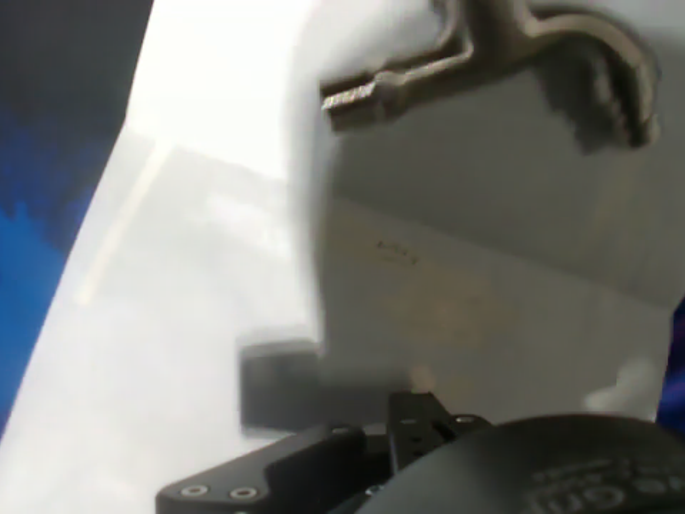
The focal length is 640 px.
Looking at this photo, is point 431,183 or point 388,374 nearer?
point 431,183

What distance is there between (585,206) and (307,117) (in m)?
0.10

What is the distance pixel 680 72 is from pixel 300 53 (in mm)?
125

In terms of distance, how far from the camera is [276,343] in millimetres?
247

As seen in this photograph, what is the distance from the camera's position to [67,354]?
0.807ft

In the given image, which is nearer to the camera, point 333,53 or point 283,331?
point 333,53

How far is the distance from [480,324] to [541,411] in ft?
0.15

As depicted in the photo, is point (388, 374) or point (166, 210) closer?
point (166, 210)

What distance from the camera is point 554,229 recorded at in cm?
23.5

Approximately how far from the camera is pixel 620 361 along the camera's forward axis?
0.25 m

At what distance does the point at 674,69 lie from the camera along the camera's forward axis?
0.22m

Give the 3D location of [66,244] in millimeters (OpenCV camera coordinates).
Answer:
(-101, -4, 232)

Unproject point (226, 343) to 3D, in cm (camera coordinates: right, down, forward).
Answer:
(-4.5, 3.3, 24.6)

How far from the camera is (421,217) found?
23.2 centimetres

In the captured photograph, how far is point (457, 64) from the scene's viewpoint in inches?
7.84

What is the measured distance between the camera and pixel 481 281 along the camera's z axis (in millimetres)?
241

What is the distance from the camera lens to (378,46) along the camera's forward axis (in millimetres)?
212

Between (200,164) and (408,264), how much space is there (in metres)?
0.08

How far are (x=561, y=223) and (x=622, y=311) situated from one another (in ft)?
0.14

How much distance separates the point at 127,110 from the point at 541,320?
0.17m

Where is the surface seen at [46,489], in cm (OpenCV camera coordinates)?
(-12.4, 9.7, 26.5)
